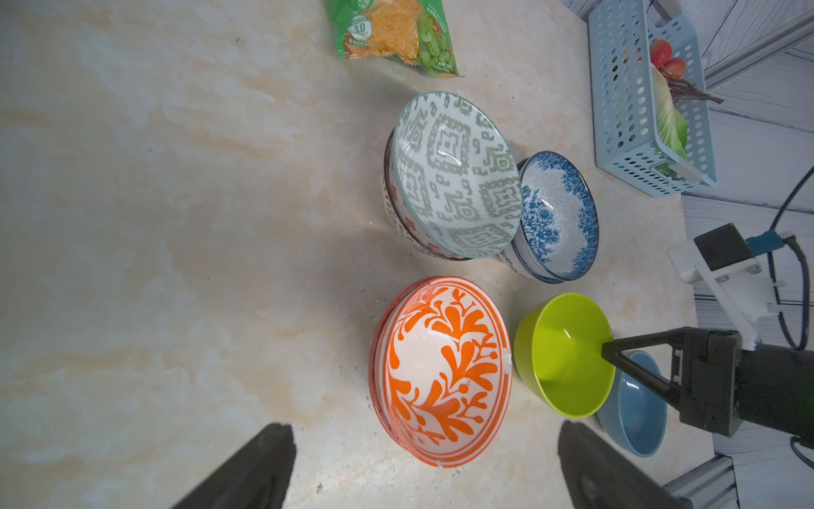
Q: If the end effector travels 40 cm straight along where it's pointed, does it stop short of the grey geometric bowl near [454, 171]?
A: No
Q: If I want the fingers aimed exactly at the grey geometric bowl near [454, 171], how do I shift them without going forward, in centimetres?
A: 3.7 cm right, 4.2 cm up
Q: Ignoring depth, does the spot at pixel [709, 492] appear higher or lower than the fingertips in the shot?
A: Lower
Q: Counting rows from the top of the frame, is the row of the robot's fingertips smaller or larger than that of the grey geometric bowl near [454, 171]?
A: Larger
